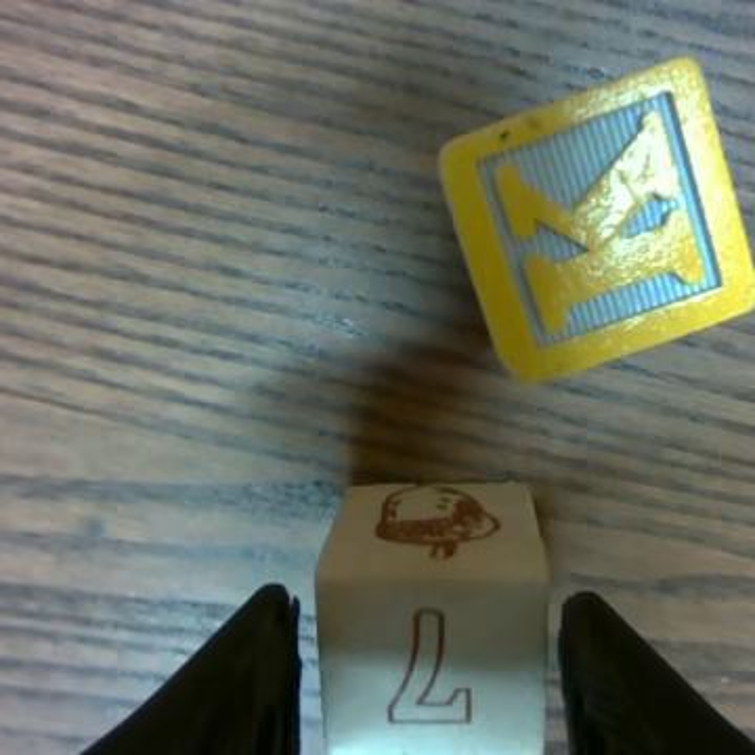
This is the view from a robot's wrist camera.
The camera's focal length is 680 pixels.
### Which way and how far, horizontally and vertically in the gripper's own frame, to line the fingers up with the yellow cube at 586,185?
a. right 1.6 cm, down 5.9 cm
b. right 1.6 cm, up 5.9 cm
b. right 1.6 cm, up 5.9 cm

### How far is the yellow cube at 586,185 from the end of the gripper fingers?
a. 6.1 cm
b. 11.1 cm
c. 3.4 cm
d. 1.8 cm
a. 6.1 cm

